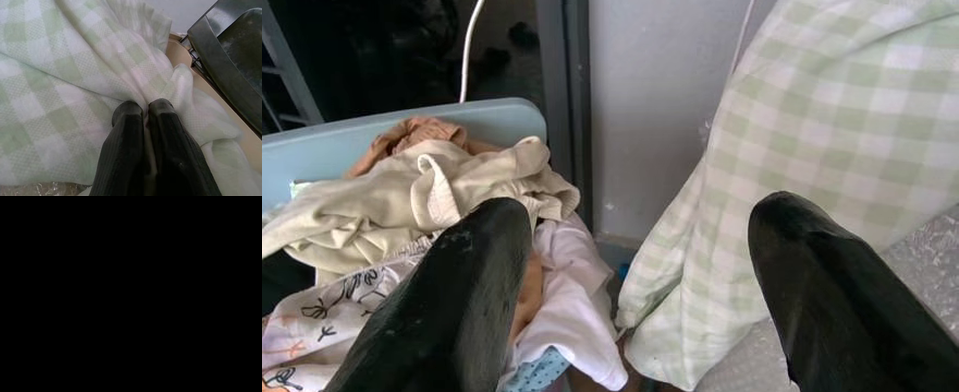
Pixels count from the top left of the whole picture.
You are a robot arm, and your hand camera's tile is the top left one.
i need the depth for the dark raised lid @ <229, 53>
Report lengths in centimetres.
31
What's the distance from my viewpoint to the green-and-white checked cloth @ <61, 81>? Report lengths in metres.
0.09
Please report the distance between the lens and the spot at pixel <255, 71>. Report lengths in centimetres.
30
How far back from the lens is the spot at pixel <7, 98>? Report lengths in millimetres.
81
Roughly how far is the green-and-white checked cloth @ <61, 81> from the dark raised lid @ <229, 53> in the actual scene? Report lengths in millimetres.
325
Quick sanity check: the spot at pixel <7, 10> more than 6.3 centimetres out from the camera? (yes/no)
Yes.
